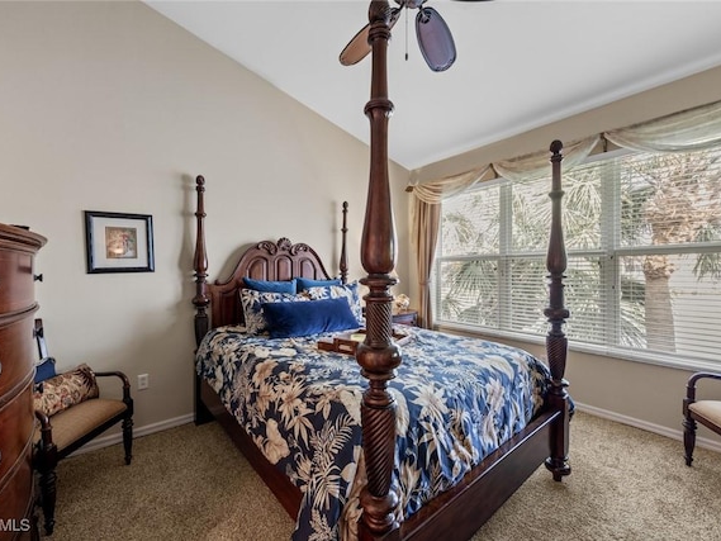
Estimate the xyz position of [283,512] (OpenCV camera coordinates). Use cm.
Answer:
(-39, 122, 166)

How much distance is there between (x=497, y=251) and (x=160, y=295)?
3.18 m

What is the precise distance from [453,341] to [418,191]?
7.63ft

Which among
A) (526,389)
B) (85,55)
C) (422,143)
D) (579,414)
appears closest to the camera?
(526,389)

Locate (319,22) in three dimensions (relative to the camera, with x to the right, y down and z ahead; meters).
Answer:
(-0.29, -1.75, 2.34)

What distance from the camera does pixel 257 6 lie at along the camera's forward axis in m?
2.32

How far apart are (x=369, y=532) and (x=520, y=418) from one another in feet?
3.54

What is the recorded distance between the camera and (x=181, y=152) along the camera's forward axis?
260cm

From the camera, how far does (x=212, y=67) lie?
2772mm

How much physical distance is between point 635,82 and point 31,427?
398 cm

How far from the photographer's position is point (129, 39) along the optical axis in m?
2.39

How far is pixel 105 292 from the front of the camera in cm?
228

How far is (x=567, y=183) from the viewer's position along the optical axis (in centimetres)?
301

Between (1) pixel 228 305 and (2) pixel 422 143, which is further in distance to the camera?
(2) pixel 422 143

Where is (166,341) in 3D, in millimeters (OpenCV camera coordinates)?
(-1521, 555, 2547)

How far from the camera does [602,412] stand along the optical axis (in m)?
2.78

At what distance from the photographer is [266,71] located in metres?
2.96

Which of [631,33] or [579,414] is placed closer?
[631,33]

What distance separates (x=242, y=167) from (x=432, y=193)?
7.04 feet

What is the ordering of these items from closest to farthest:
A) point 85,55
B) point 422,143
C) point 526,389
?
1. point 526,389
2. point 85,55
3. point 422,143

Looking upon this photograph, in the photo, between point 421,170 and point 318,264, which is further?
point 421,170

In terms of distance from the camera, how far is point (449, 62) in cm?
187

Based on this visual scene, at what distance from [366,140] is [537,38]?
1948 millimetres
